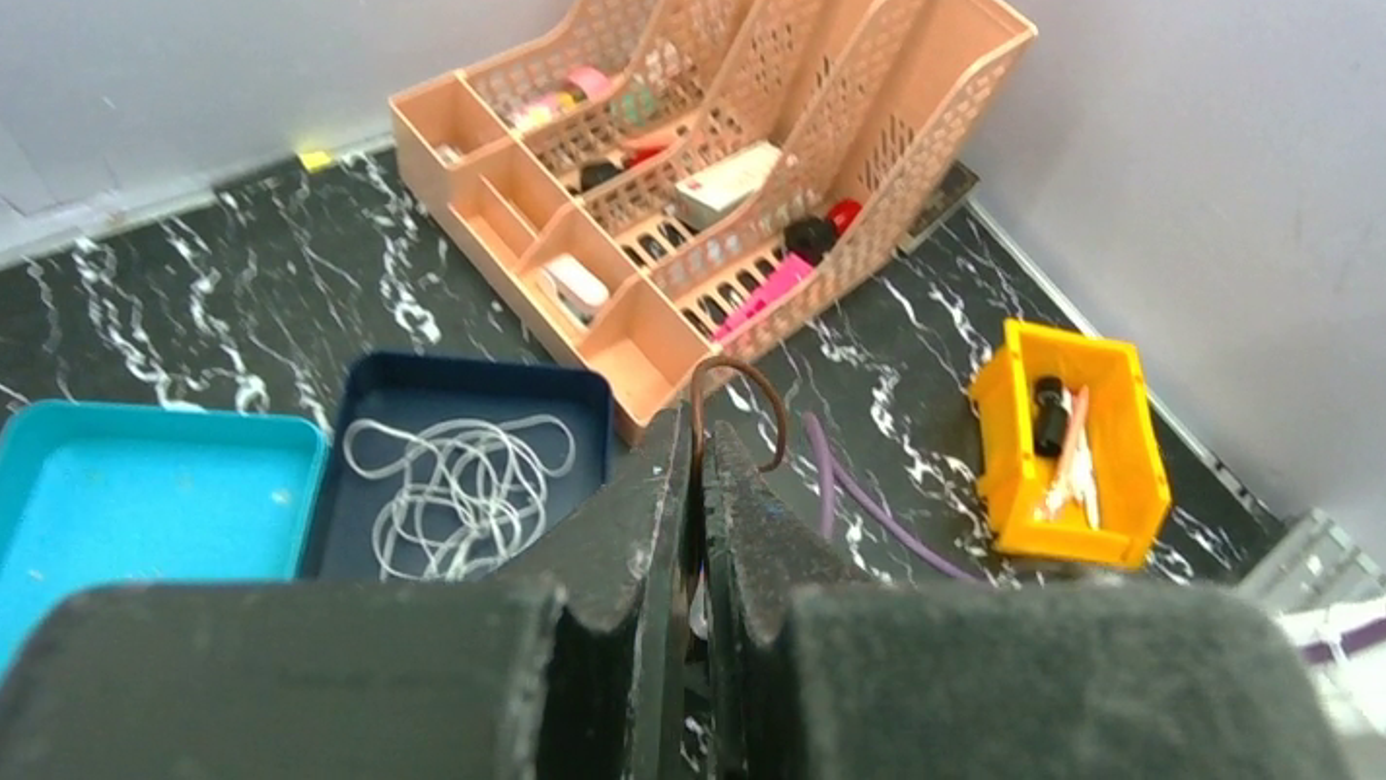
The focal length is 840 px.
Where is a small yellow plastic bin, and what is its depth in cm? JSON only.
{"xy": [1097, 362], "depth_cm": 71.5}
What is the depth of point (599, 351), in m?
0.67
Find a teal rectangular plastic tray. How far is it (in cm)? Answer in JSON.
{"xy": [131, 493], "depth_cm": 55.0}
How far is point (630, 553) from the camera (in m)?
0.08
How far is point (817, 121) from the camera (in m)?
0.65
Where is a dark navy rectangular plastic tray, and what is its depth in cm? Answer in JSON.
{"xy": [411, 391], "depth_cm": 62.6}
